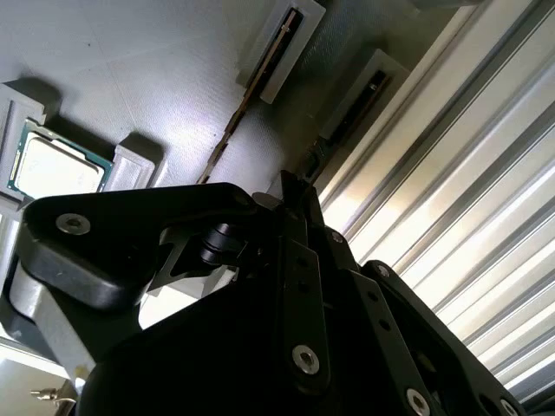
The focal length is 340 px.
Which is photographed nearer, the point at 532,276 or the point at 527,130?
the point at 527,130

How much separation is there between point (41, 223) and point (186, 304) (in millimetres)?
146

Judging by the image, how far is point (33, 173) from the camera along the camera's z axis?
147 millimetres

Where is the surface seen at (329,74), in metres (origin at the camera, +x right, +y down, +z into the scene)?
(0.022, -0.054, 0.139)

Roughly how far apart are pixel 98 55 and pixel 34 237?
0.097m

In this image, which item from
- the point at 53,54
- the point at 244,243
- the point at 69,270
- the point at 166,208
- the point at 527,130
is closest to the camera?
the point at 69,270

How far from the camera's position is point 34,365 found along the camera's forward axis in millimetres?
238

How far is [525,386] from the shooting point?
24.8 cm

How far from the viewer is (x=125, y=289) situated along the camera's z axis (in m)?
0.070

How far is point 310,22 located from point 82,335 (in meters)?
0.108

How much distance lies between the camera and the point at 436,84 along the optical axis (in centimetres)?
14.6

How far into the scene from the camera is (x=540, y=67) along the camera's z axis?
0.142 m

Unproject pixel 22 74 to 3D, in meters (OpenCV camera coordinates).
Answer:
(-0.104, -0.055, 0.139)

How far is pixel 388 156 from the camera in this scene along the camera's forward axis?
0.162 m

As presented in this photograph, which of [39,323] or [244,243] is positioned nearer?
[39,323]

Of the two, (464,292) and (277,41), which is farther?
(464,292)

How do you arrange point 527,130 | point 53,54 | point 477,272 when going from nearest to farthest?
point 53,54 → point 527,130 → point 477,272

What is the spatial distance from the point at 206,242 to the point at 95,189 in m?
0.075

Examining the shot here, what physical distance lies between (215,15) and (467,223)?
0.157 metres

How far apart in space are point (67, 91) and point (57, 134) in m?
0.019

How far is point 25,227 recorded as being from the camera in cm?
7.0

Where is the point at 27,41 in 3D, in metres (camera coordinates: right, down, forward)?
(-0.097, -0.065, 0.133)

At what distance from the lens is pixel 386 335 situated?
0.074 meters
